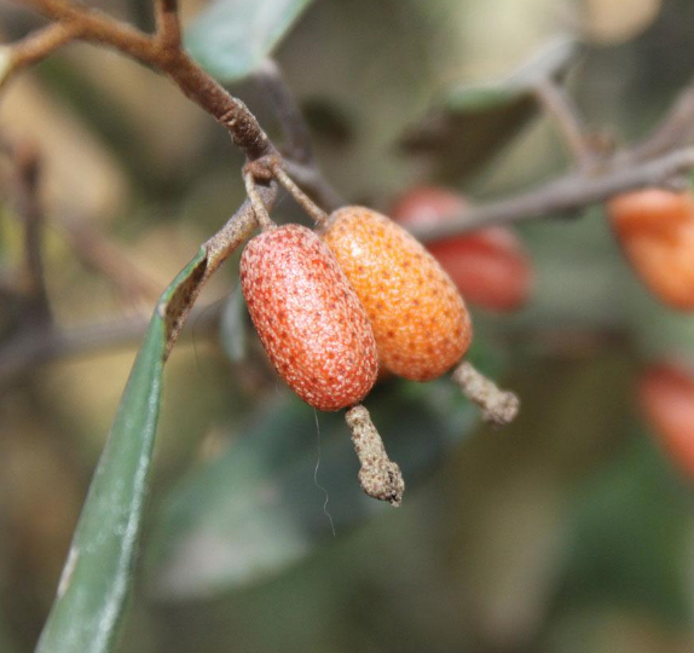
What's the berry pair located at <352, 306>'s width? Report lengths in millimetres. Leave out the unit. 17
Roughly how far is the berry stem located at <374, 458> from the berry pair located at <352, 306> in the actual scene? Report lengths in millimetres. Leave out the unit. 11
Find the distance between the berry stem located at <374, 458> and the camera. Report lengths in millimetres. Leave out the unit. 92
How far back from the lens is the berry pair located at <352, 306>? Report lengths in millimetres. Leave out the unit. 92
